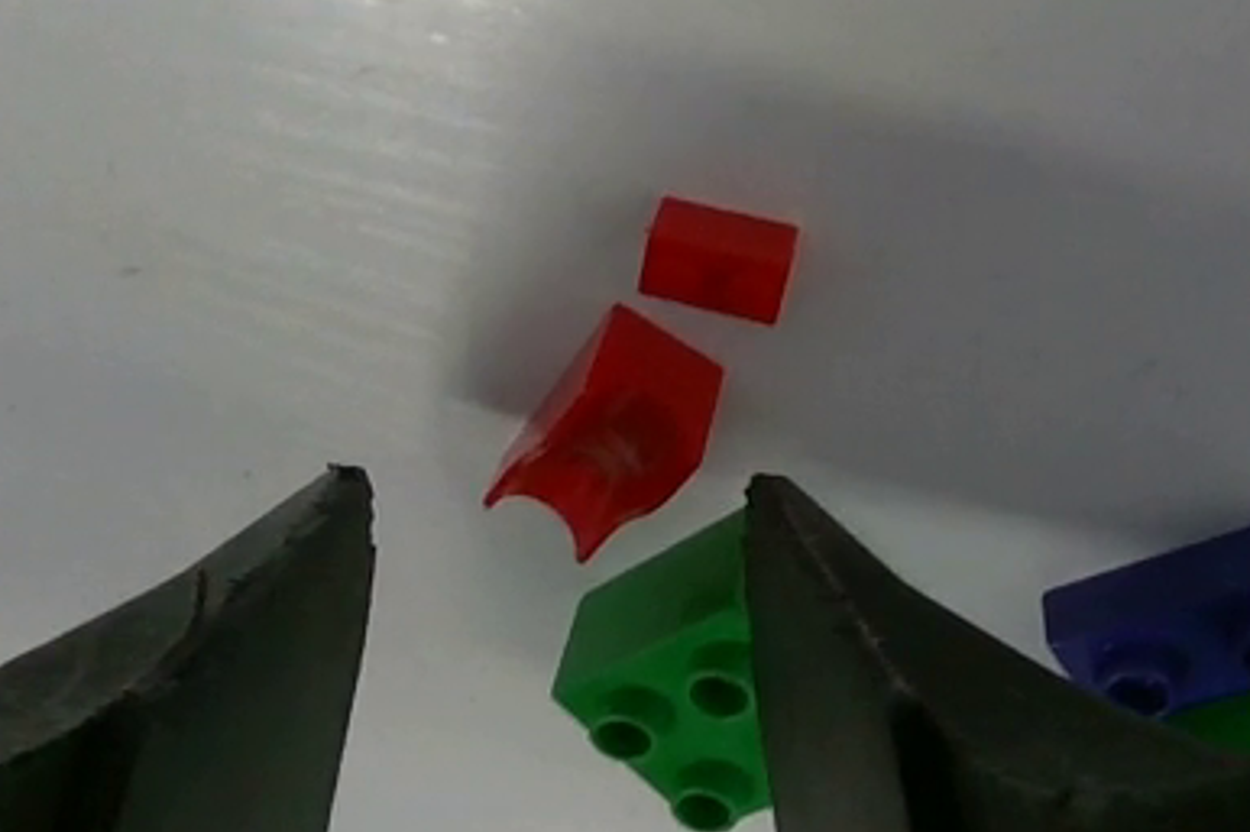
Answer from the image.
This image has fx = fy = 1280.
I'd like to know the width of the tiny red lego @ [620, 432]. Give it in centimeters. 1.9 cm
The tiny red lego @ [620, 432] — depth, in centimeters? 15.0 cm
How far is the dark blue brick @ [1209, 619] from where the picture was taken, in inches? 5.9 in
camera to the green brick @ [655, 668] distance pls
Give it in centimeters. 16.0 cm
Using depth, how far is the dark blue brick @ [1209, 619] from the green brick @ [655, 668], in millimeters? 66 mm
